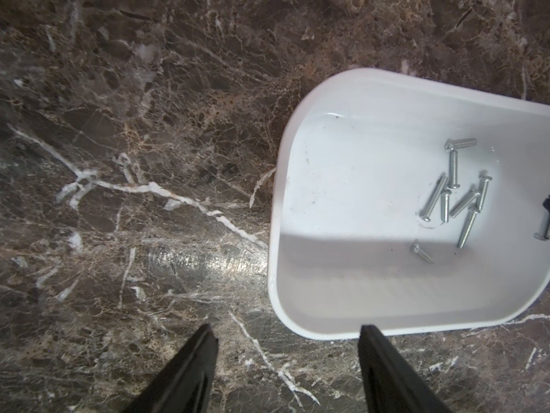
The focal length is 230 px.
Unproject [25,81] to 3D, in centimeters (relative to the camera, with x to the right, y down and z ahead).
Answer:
(-14.9, -7.0, 14.7)

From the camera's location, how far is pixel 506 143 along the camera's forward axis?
7.70 inches

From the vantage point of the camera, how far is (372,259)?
217mm

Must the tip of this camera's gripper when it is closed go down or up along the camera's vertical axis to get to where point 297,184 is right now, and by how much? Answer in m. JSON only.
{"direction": "up", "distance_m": 0.067}

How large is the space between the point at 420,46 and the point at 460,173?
4.41 inches

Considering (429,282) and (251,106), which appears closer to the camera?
(251,106)

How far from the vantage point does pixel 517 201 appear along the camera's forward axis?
0.660ft

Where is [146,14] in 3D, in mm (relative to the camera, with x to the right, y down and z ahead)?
(-78, -110, 146)

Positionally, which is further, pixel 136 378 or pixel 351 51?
pixel 136 378

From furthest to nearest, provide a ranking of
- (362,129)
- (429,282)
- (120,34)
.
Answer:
(429,282)
(362,129)
(120,34)

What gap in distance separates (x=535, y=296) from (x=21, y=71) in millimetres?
393

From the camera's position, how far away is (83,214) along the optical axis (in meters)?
0.17

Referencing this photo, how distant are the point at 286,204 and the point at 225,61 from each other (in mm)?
105

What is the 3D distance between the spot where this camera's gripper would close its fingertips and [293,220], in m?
0.11

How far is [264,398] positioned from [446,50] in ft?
1.14

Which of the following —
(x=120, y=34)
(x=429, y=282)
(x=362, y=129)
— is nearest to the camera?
(x=120, y=34)

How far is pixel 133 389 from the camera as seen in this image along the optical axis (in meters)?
0.22

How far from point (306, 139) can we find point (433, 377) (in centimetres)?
32.7

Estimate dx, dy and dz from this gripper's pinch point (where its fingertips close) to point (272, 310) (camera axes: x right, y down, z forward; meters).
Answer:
(-0.008, 0.041, 0.124)

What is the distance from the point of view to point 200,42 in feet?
0.50

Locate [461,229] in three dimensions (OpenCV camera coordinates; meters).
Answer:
(0.189, 0.022, 0.224)

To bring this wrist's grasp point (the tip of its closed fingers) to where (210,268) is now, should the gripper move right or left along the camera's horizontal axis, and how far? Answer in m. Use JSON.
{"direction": "left", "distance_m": 0.059}

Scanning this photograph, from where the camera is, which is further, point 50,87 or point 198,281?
point 198,281

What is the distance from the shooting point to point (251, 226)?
19.3 cm

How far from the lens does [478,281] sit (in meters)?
0.21

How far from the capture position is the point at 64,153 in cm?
16.0

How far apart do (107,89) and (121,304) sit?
151 millimetres
